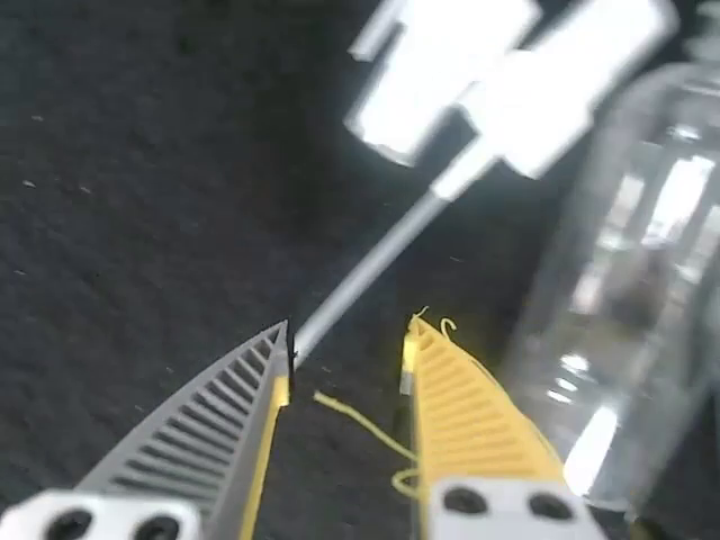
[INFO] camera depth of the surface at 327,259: 14.4 centimetres
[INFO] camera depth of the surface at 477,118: 12.7 centimetres
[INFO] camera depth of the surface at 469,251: 14.0 centimetres
